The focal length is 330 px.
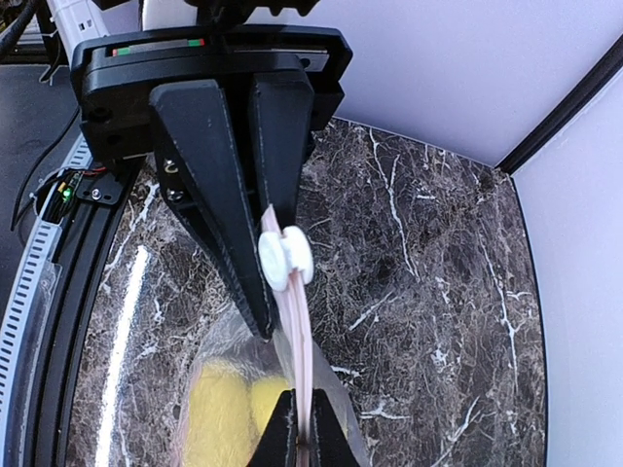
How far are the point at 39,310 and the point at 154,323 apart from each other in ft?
0.516

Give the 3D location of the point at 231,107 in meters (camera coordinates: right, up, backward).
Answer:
(-0.023, 0.041, -0.100)

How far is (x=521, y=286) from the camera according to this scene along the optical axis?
20.06 inches

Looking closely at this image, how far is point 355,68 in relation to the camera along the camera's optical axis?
52.5 cm

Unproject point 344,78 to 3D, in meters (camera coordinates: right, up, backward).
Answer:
(0.074, 0.276, -0.543)

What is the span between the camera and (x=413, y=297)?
1.476 ft

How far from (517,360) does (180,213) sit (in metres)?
0.555

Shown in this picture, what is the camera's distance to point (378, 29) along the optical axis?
17.94 inches

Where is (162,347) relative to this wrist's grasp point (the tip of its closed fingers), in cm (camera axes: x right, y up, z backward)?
(-16.2, -7.9, -25.2)

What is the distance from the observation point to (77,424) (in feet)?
0.908

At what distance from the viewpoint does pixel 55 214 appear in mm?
376

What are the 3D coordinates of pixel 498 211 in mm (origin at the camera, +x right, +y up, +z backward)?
(386, 44, -577)

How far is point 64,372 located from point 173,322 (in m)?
0.155

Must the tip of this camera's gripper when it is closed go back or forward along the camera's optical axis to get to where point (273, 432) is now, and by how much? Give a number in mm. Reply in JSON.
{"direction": "back", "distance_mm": 25}

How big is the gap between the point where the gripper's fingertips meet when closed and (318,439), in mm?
28

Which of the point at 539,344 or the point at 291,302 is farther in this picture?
the point at 539,344

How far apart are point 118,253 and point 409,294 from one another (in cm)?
39.6

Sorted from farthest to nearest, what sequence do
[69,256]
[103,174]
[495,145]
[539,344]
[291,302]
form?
[495,145]
[539,344]
[103,174]
[69,256]
[291,302]

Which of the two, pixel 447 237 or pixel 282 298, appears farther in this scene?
pixel 447 237

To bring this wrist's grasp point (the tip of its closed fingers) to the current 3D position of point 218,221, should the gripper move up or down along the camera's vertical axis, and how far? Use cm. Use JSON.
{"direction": "up", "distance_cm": 5.5}

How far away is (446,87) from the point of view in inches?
20.99

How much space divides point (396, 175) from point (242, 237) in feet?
1.631

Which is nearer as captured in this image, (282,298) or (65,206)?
(282,298)

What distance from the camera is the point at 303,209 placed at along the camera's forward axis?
47.1 cm

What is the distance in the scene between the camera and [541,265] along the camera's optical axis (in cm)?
54.3

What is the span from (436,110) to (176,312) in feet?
1.871

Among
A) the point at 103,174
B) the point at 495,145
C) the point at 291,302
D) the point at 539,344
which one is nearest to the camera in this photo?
the point at 291,302
